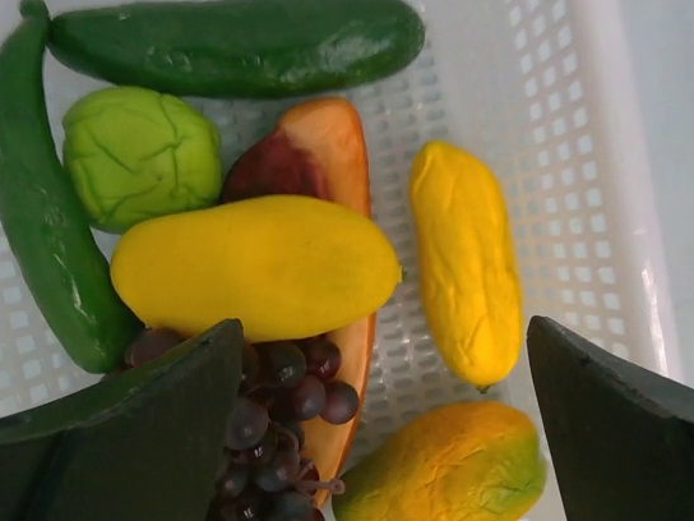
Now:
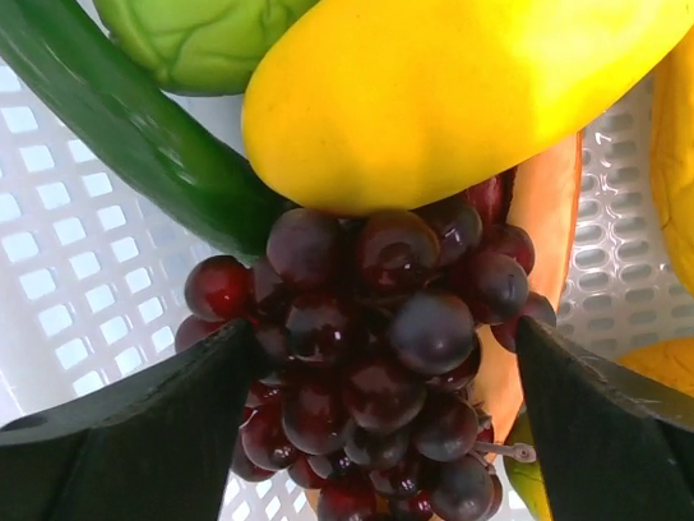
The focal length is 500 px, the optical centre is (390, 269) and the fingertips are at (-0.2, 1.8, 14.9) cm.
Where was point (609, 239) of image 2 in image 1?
[407, 338]
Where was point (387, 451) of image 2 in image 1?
[227, 482]
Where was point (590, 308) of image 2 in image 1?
[398, 388]
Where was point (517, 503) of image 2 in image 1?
out of view
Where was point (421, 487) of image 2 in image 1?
[259, 517]
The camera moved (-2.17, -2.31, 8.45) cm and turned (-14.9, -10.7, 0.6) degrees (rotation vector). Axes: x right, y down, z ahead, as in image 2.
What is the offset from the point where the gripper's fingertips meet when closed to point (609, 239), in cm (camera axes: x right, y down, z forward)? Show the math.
Match in image 1: (407, 338)
Lens distortion: small
Without the rotation = (407, 338) rotated by (14.9, 10.7, -0.6) degrees = (503, 206)
Shift in x = 503 - 609 = -106 px
Pixels from centre = 503 - 390 = 113 px
Depth = (focal length * move right - pixels from centre * move ahead) / shift = (500 * (-2.17) - 113 * 8.45) / (-106) = (-1085 - 954.85) / (-106) = -2039.85 / (-106) = 19.2 cm
Right of the camera = (x - centre x) * depth / focal length = (609 - 390) * 19.2 / 500 = 8.4 cm
Down from the camera = (y - centre y) * depth / focal length = (239 - 269) * 19.2 / 500 = -1.2 cm
From the fingertips = (right, down, depth) - fingertips = (8.4, -1.2, 19.2) - (-0.2, 1.8, 14.9) = (8.6, -3.0, 4.3) cm
Would the fingertips close on that exact spot? no
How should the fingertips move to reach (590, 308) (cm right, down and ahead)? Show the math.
Match in image 1: (398, 388)
Lens distortion: small
Without the rotation = (398, 388) rotated by (14.9, 10.7, -0.6) degrees = (492, 256)
Shift in x = 492 - 590 = -98 px
Pixels from centre = 492 - 390 = 102 px
Depth = (focal length * move right - pixels from centre * move ahead) / shift = (500 * (-2.17) - 102 * 8.45) / (-98) = (-1085 - 861.9) / (-98) = -1946.9 / (-98) = 19.9 cm
Right of the camera = (x - centre x) * depth / focal length = (590 - 390) * 19.9 / 500 = 8.0 cm
Down from the camera = (y - centre y) * depth / focal length = (308 - 269) * 19.9 / 500 = 1.6 cm
From the fingertips = (right, down, depth) - fingertips = (8.0, 1.6, 19.9) - (-0.2, 1.8, 14.9) = (8.2, -0.2, 5.0) cm
Would the fingertips close on that exact spot? no
